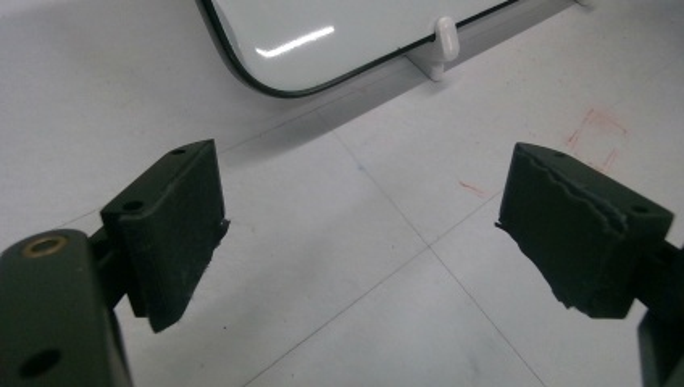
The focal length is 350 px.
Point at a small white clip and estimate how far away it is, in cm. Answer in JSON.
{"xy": [436, 52], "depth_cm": 19.6}
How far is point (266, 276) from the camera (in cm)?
14.3
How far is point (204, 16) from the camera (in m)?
0.132
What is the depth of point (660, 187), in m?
0.197
